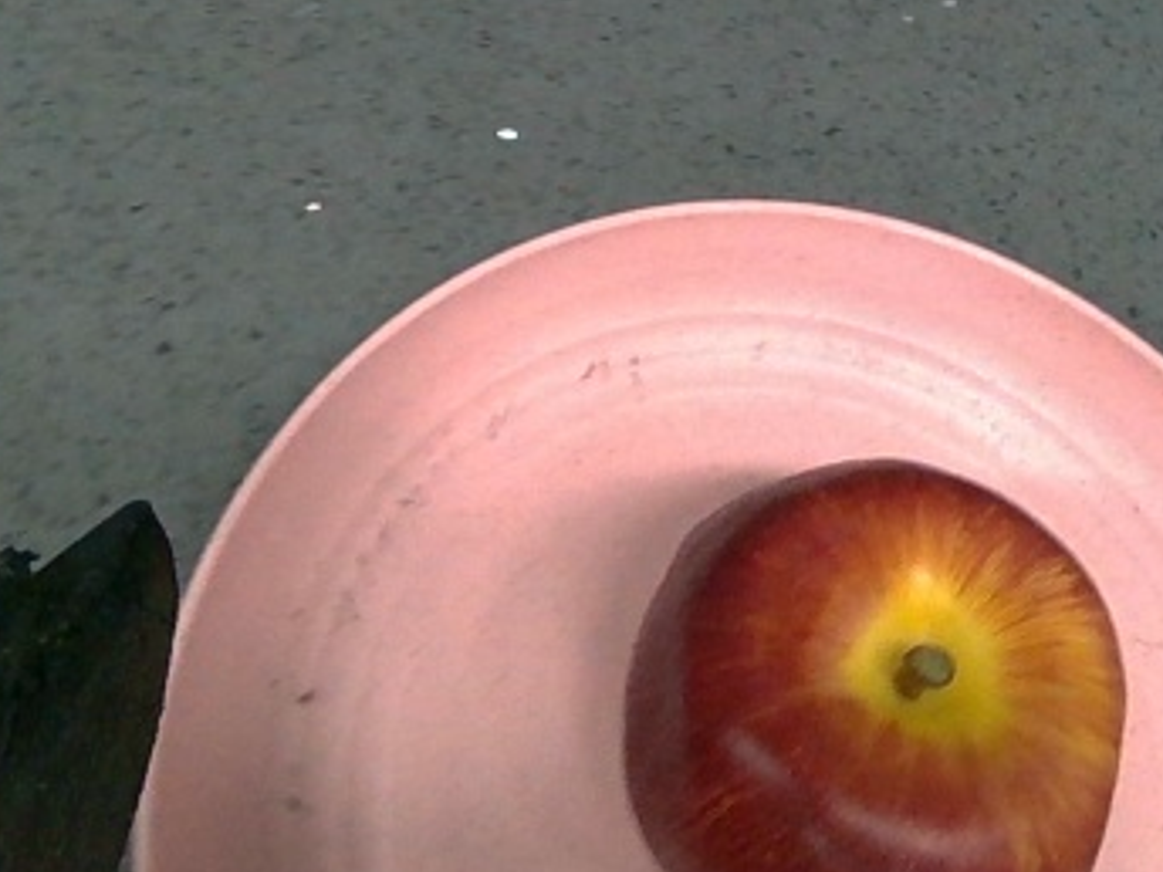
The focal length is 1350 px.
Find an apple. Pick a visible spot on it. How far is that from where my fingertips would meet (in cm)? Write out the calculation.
Where the fingertips would meet: at (732, 553), depth ≈ 10.2 cm
Apple: at (873, 735), depth ≈ 18.6 cm
Forward = object depth − fingertip depth = 18.6 − 10.2 = 8.4 cm
Right of the fingertips ≈ 2.8 cm
Down from the fingertips ≈ 4.0 cm
Total distance = √(forward² + right² + down²) = √(8.4² + 2.8² + 4.0²) = 9.7 cm
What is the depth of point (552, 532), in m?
0.263
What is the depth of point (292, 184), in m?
0.302
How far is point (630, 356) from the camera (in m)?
0.276
